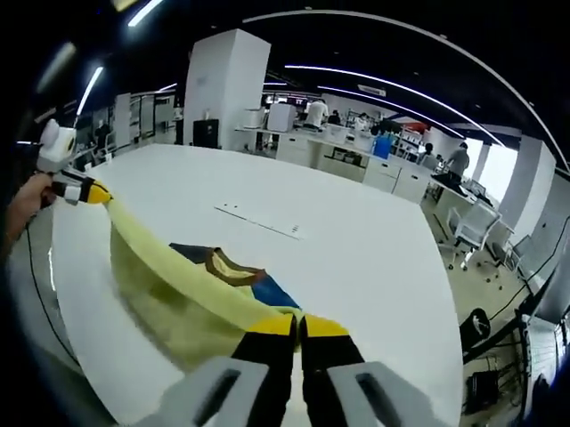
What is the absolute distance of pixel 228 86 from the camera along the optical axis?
202.2cm

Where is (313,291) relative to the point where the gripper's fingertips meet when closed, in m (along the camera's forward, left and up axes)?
(0.215, -0.026, -0.066)

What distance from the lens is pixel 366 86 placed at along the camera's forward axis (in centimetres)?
433.9

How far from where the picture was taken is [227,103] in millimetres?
2189

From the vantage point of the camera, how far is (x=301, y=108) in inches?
169.69

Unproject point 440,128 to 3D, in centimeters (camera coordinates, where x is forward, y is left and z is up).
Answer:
(440.2, -512.0, 350.5)

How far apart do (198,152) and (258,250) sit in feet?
3.353

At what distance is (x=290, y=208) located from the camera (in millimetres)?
591

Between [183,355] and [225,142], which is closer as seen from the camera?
[183,355]

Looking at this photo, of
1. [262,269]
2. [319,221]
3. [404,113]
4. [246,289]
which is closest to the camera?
[246,289]

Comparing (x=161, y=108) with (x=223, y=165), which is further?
(x=161, y=108)

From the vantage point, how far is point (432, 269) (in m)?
0.432

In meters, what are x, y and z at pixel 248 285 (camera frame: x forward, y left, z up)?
(0.325, 0.083, -0.105)

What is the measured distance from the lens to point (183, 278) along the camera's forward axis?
0.431ft

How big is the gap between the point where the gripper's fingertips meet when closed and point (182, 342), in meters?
0.214

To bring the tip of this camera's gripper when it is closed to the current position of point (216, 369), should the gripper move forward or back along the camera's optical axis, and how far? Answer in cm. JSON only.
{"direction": "back", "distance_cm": 7.7}

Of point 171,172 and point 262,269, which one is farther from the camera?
point 171,172

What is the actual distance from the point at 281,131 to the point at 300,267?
2.286 metres

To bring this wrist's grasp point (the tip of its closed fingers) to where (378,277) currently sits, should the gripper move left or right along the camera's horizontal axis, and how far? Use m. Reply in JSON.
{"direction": "right", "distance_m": 0.181}

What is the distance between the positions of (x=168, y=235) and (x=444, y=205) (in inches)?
140.12

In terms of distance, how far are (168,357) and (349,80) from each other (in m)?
6.735

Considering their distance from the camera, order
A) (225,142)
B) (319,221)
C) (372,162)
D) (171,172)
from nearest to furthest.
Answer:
(319,221), (171,172), (372,162), (225,142)

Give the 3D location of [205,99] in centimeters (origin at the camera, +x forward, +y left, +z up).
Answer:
(214.7, 137.8, 199.1)

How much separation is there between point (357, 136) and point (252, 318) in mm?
2379

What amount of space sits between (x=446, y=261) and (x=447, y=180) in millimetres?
1031

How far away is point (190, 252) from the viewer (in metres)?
0.362

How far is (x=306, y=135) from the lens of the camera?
7.235 ft
